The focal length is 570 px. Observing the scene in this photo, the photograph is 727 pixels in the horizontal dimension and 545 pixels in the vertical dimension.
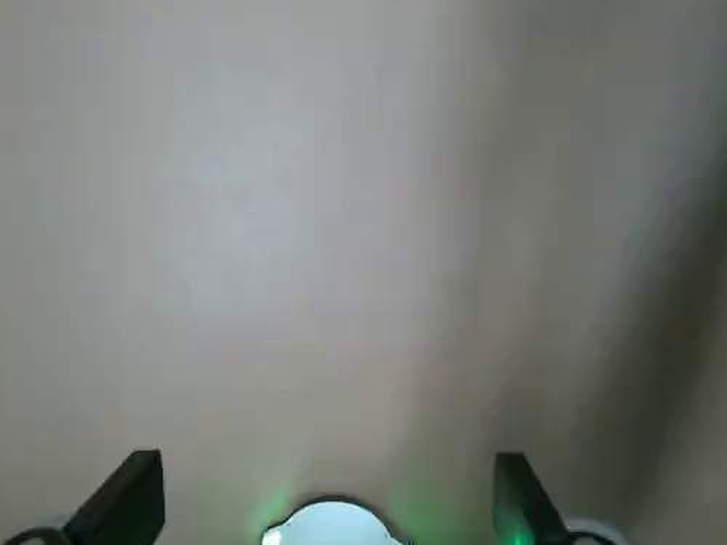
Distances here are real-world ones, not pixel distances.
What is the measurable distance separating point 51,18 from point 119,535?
57.5 centimetres

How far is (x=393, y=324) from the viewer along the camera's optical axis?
24.93 inches

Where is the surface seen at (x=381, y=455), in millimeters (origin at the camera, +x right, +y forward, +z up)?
(22, 689, -225)

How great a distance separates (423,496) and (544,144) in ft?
1.47

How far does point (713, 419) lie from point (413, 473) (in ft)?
1.19

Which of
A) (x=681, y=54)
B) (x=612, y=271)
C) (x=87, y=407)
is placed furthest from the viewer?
(x=87, y=407)

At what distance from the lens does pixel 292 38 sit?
54.1 cm

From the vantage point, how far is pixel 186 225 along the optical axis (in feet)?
1.98

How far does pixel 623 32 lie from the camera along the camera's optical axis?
1.750ft

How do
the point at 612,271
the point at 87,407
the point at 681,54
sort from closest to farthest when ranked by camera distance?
the point at 681,54 < the point at 612,271 < the point at 87,407

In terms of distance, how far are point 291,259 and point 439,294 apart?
0.17 metres

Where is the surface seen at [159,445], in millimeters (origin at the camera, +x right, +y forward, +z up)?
(-252, 691, -214)

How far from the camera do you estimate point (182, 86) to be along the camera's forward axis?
1.828ft

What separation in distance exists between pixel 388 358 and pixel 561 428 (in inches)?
8.97

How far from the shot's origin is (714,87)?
54.7 centimetres

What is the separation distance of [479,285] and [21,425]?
578 mm

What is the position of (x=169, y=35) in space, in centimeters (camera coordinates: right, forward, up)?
(-18.7, 54.2, 22.8)

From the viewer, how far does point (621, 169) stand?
574mm

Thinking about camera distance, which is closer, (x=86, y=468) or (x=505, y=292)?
(x=505, y=292)

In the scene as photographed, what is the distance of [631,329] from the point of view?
629 millimetres

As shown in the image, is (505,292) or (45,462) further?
(45,462)

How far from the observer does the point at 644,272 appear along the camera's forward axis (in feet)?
2.00
